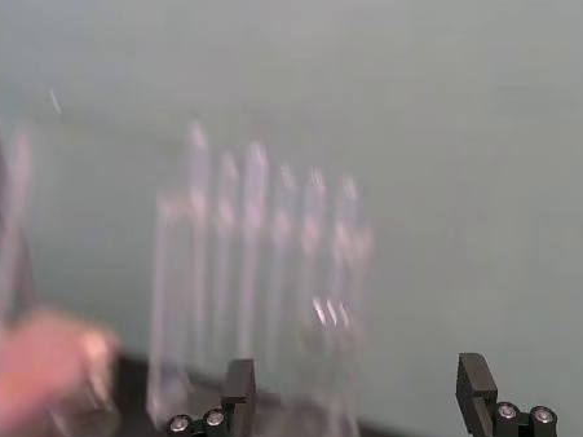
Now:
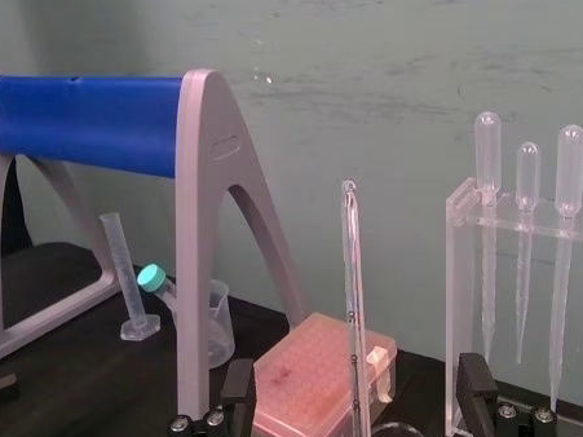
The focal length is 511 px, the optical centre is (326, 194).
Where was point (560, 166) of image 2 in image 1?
[249, 182]
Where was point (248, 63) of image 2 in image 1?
[36, 83]
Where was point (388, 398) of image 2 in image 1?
[101, 386]
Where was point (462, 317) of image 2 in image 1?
[172, 308]
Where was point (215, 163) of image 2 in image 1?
out of view
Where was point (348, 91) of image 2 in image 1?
[131, 124]
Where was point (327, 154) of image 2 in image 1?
[105, 181]
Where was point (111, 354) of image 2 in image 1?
out of view
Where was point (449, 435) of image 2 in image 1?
[153, 419]
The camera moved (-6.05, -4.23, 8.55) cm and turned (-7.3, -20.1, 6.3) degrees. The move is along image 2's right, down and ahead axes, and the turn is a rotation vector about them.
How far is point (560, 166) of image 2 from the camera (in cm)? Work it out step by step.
In image 1: (249, 182)
Lens distortion: small
With the camera's turn undone = (249, 182) rotated by (7.3, 20.1, -6.3) degrees = (426, 114)
Shift in x = 426 - 560 = -134 px
Pixels from centre = 426 - 326 = 100 px
Depth = (focal length * move right - pixels from centre * move ahead) / shift = (511 * (-6.05) - 100 * 8.55) / (-134) = (-3091.55 - 855) / (-134) = -3946.55 / (-134) = 29.5 cm
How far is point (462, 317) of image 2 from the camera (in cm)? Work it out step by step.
In image 1: (172, 308)
Lens distortion: small
With the camera's turn undone = (172, 308) rotated by (7.3, 20.1, -6.3) degrees = (366, 243)
Shift in x = 366 - 462 = -96 px
Pixels from centre = 366 - 326 = 40 px
Depth = (focal length * move right - pixels from centre * move ahead) / shift = (511 * (-6.05) - 40 * 8.55) / (-96) = (-3091.55 - 342) / (-96) = -3433.55 / (-96) = 35.8 cm
